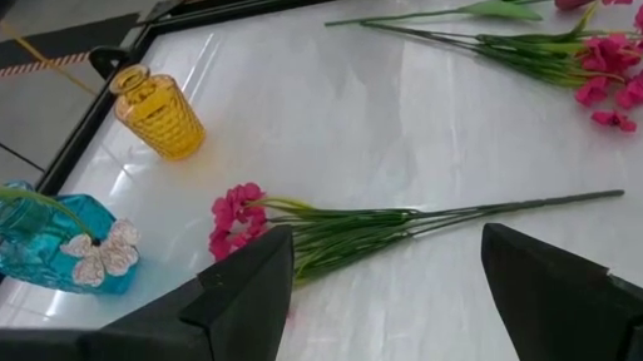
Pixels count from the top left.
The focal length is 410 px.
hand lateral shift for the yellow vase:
Left: 22.2 cm.
